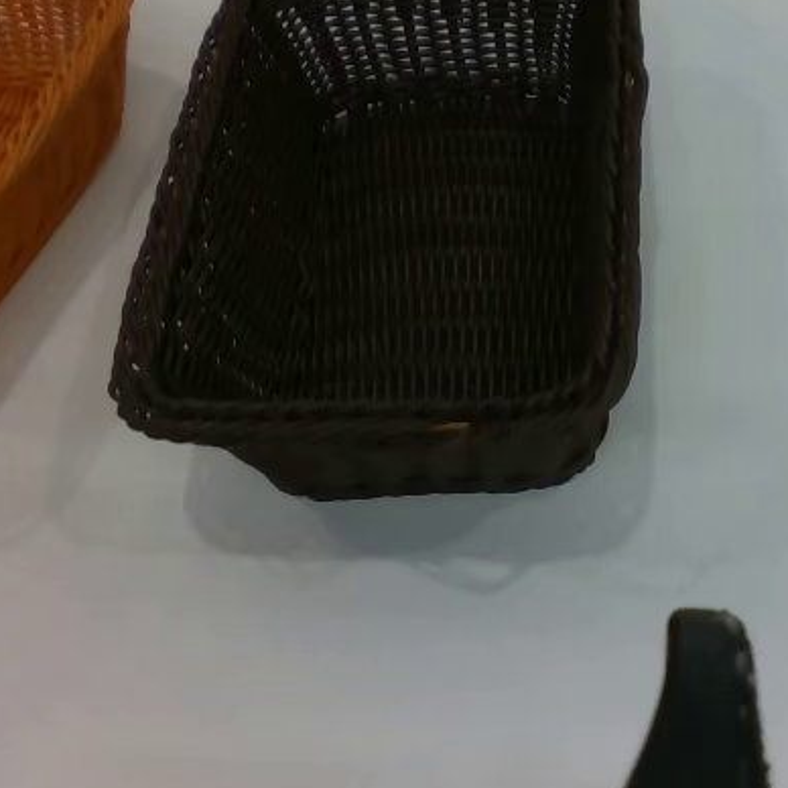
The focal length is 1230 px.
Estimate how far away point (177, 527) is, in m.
0.52
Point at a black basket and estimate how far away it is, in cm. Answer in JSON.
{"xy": [411, 206], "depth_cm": 61.2}
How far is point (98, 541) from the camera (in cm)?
51.6
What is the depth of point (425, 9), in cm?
62.3
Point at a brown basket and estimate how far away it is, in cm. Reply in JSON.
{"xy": [5, 104], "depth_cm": 67.0}
